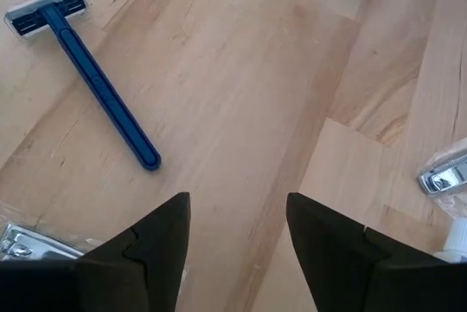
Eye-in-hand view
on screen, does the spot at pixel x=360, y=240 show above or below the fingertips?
below
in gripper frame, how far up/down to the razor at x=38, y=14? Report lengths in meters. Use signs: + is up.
0.077
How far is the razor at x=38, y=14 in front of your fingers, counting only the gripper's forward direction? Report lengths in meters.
0.071
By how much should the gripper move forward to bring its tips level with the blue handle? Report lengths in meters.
0.041
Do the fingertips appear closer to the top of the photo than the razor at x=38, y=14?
no
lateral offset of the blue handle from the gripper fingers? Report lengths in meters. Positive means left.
0.055
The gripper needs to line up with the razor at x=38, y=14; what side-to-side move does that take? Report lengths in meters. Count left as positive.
0.106
